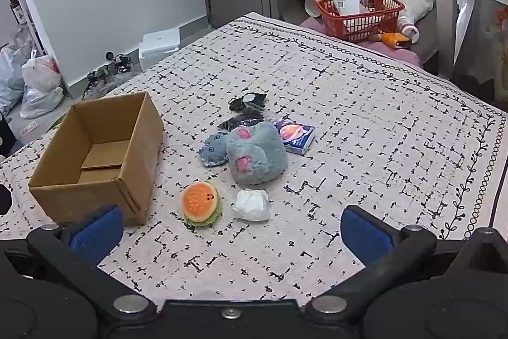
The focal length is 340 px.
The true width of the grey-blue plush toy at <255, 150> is 7.7 centimeters.
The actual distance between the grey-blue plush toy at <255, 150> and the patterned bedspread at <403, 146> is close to 23.2 centimeters.
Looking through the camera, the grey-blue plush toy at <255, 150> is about 41.7 centimeters away.
